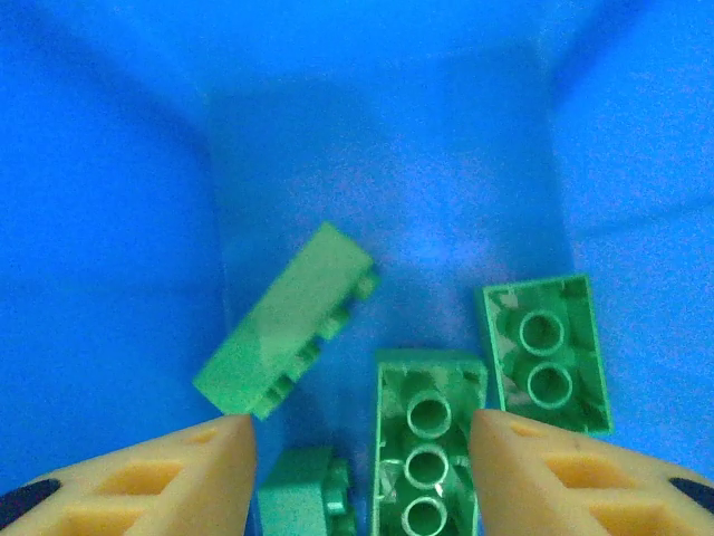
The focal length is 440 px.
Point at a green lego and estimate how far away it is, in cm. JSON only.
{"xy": [249, 376], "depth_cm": 12.8}
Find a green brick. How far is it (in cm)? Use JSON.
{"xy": [304, 494], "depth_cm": 12.5}
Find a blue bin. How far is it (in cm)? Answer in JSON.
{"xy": [514, 140], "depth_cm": 15.4}
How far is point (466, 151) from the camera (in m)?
0.16
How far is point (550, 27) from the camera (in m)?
0.14
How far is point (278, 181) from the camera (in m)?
0.16
